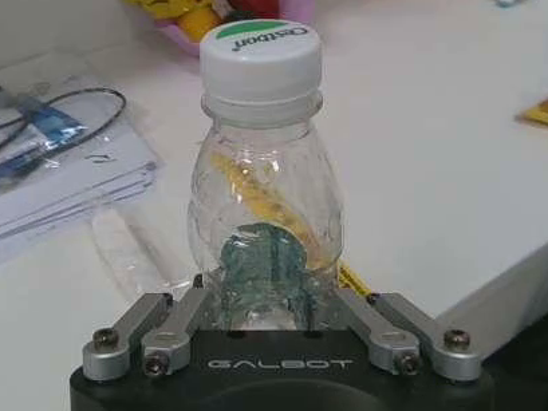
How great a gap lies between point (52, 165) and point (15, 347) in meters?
0.193

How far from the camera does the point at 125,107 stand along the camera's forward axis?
0.565 metres

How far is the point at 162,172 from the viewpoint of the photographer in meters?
0.508

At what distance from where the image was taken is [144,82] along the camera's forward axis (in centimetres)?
64.3

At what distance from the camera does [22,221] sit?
0.451 metres

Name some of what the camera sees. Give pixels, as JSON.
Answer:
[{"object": "bottle", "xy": [263, 176]}]

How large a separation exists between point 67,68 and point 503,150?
51.1 centimetres

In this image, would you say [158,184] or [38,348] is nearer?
[38,348]

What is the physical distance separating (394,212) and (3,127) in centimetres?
39.3

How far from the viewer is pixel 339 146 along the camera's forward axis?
0.529 m

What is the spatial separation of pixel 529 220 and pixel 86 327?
36.3cm

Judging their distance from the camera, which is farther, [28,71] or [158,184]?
[28,71]

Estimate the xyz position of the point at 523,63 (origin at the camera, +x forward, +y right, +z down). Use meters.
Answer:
(0.636, 0.298, -0.171)

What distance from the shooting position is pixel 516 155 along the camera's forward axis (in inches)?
20.08

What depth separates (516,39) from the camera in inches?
26.90

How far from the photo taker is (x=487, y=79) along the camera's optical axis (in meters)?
0.613

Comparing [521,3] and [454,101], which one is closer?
[454,101]

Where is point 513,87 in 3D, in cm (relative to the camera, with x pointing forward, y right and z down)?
(59.8, 26.9, -13.4)
